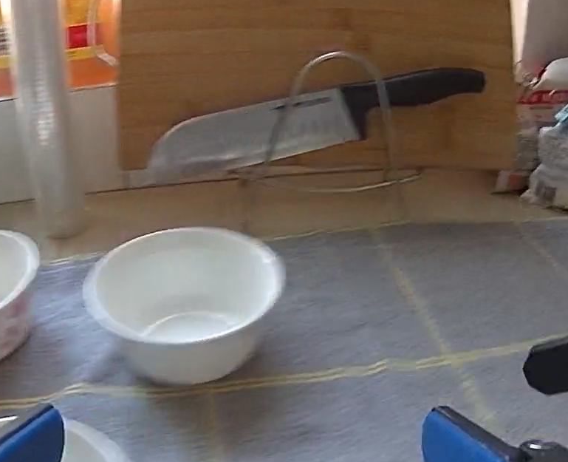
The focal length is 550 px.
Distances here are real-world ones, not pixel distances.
[INFO] range point 24,26 to point 77,273: 19.4 cm
[INFO] point 440,160 observed depth: 46.4 cm
[INFO] depth at point 108,233: 44.9 cm
[INFO] measured distance point 52,239 to point 440,160: 34.2 cm
[INFO] closer to viewer point 24,26 vs point 181,7: point 24,26
[INFO] point 52,239 range from camera: 44.2 cm
[INFO] point 78,262 camera depth: 40.5 cm
